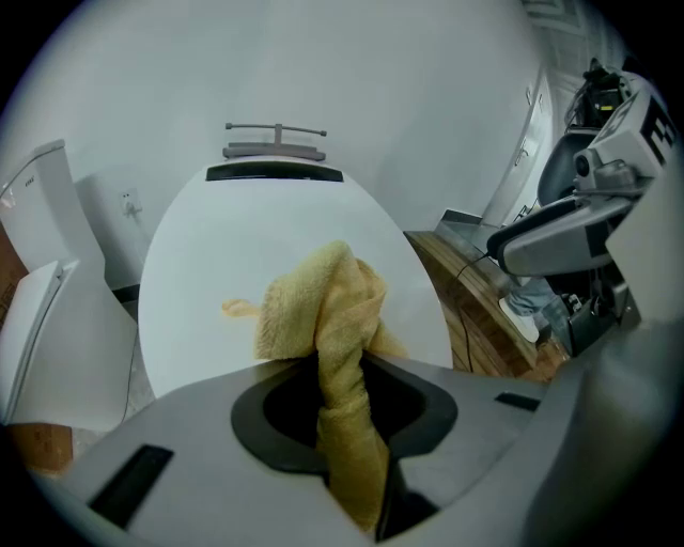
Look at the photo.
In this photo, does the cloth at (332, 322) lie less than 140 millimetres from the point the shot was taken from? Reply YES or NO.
YES

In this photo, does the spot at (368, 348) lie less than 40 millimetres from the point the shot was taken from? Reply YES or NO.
NO

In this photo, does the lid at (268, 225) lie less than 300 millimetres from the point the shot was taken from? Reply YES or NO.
YES

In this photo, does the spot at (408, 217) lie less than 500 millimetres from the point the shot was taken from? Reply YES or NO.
NO

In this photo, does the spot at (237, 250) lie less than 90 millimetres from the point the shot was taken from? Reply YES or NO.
NO

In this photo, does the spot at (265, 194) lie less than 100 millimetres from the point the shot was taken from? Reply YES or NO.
NO

